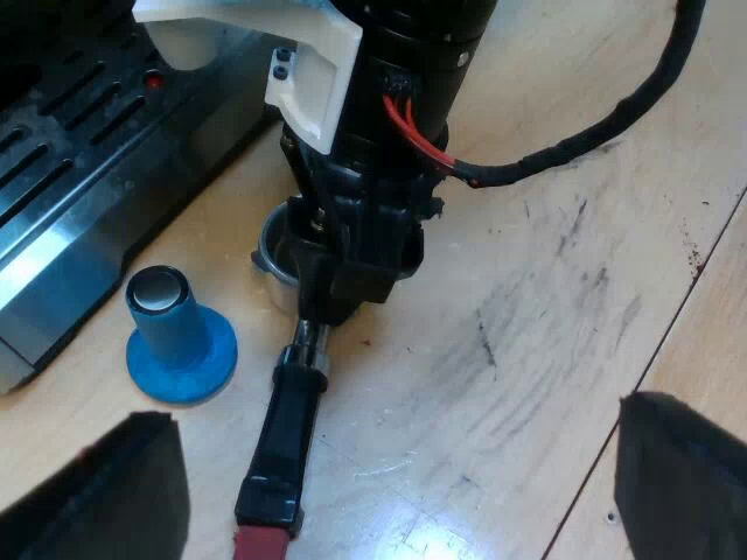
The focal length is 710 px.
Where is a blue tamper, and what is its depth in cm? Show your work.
Pixel: (182, 350)
Opposite edges: (132, 334), (234, 334)
Apparent size = 234 − 132 = 102 px
True size ≈ 4.7 cm
Depth = focal length × true size ÷ apparent size = 710 × 4.7 ÷ 102 = 32.7 cm
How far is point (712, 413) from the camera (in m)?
0.35
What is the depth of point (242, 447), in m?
0.33
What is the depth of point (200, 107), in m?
0.35
